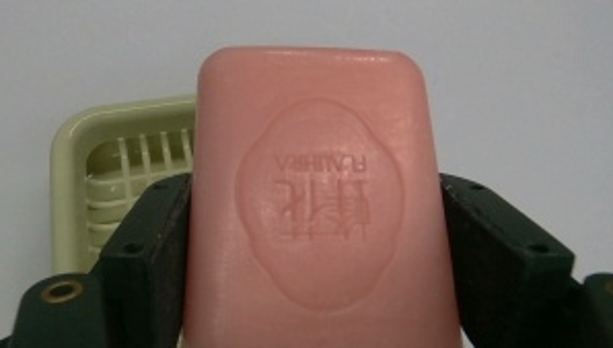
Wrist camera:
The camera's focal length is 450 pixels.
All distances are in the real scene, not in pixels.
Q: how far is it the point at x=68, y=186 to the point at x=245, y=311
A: About 10.8cm
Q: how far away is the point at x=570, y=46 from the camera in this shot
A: About 29.6cm
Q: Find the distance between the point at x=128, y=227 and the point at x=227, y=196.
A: About 1.9cm
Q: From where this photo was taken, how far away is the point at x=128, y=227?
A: About 7.3cm
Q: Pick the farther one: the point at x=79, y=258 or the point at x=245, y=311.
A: The point at x=79, y=258
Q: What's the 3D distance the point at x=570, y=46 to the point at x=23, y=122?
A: About 31.8cm
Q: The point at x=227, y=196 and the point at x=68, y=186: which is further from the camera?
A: The point at x=68, y=186
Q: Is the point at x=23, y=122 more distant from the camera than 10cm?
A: Yes
